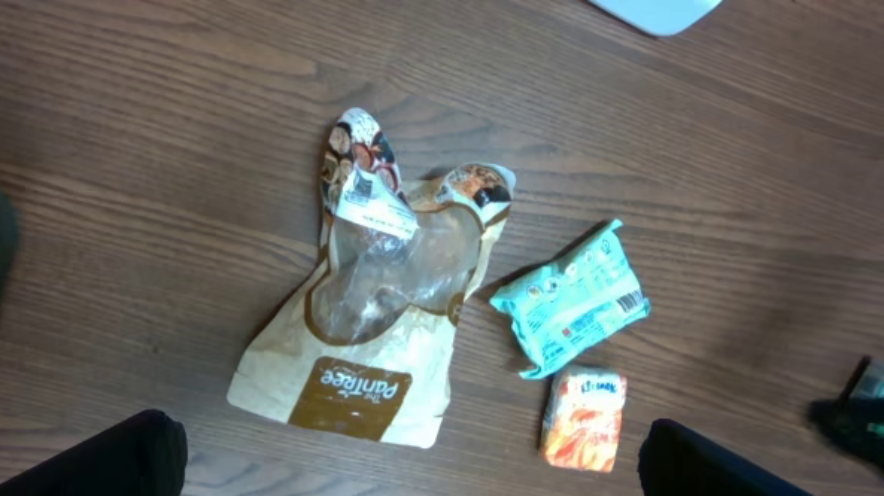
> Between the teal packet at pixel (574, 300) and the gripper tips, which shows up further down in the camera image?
The gripper tips.
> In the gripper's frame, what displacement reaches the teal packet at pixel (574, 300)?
12.0 centimeters right, 10.2 centimeters down and 23.5 centimeters forward.
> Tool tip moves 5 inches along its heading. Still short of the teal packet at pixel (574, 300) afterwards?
Yep.
